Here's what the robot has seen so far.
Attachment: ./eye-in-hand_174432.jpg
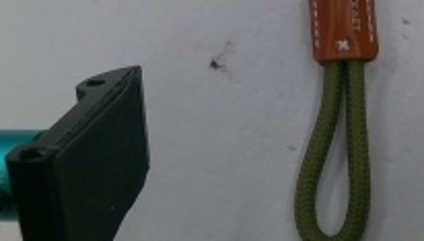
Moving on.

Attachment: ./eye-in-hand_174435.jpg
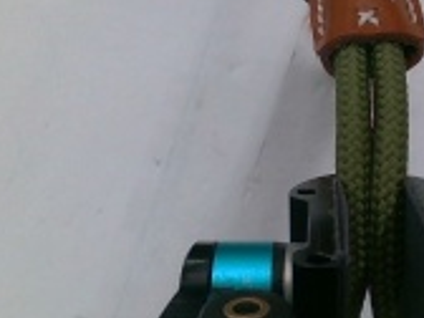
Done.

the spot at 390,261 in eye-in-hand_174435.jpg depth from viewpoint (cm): 8.6
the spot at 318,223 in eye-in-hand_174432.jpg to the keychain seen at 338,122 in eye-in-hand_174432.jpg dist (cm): 3.7
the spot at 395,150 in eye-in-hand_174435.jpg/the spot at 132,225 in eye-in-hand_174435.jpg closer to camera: spot at 395,150 in eye-in-hand_174435.jpg
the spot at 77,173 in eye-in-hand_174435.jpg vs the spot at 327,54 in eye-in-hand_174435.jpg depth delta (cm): 12.8
